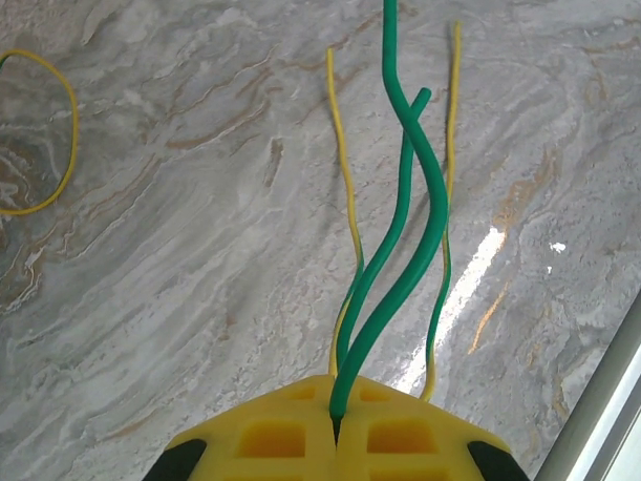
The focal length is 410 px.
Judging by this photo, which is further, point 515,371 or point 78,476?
point 515,371

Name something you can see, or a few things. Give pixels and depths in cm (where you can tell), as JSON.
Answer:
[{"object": "doubled dark green cable", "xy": [400, 208]}, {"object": "marble table", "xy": [178, 308], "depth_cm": 18.9}]

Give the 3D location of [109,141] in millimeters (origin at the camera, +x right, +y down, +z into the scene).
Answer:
(-97, -46, 191)

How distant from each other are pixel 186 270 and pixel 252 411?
12.8 cm

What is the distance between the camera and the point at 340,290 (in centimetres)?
19.7

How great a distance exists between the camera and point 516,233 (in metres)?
0.21

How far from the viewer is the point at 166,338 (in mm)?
188

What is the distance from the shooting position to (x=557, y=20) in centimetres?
21.7

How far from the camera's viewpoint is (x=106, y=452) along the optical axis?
0.18 meters

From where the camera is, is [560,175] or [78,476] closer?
[78,476]

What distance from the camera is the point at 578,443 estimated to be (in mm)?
201

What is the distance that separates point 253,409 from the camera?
74 mm

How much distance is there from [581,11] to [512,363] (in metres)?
0.19

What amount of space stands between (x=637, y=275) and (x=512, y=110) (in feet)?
0.36

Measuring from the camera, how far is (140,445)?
0.18 meters

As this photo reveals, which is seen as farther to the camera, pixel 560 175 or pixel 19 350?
pixel 560 175

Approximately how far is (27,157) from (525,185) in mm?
239

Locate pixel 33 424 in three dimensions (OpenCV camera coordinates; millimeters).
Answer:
(-125, 80, 180)
